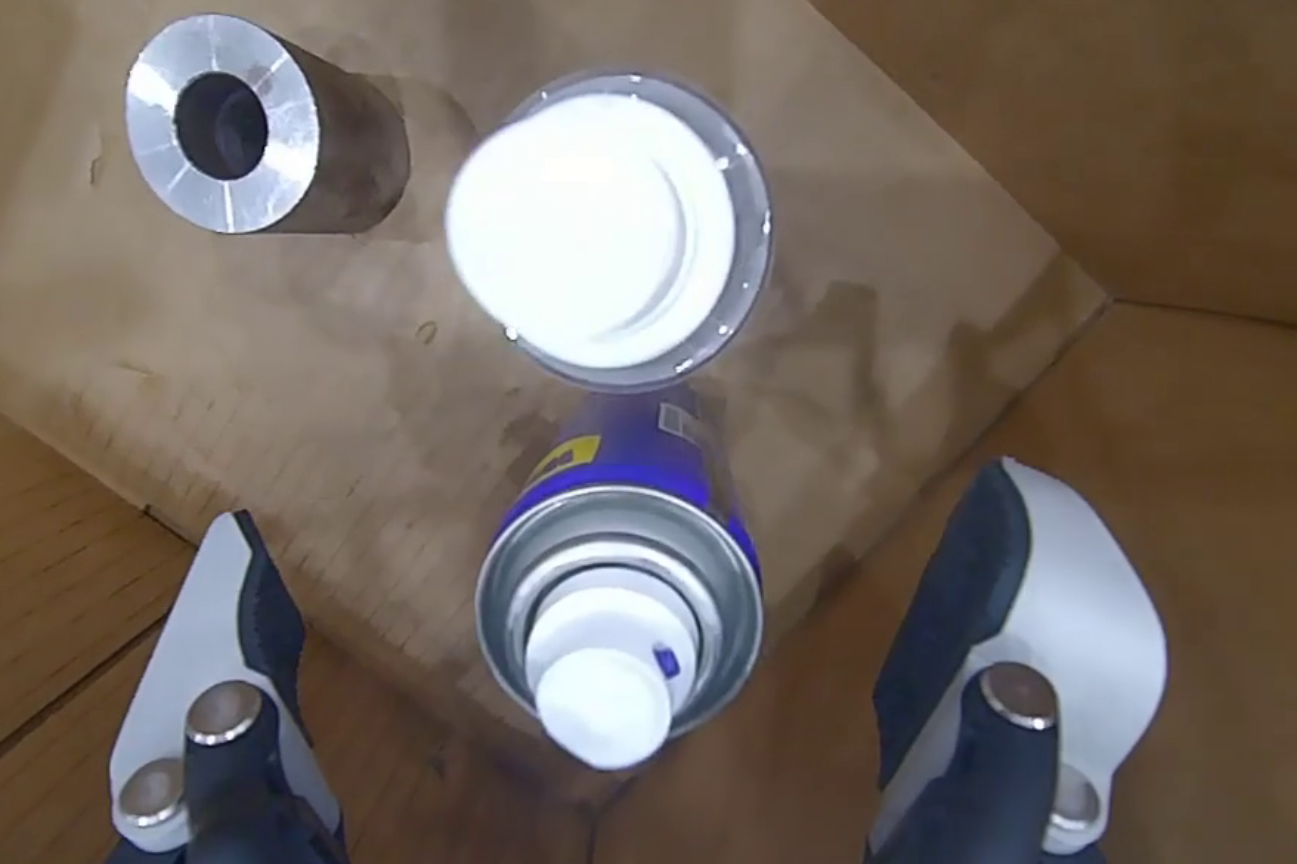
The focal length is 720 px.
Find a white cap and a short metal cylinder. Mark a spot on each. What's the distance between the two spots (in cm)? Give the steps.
White cap: at (635, 222), depth ≈ 9.2 cm
Short metal cylinder: at (248, 135), depth ≈ 14.8 cm
Gap in the image plane ≈ 8.9 cm
Depth gap = 14.8 - 9.2 = 5.6 cm
Straight-line distance = √(gap in the image plane² + depth gap²) = √(8.9² + 5.6²) = 10.5 cm
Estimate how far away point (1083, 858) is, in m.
0.073
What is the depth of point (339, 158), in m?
0.144
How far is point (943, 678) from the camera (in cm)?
8.2
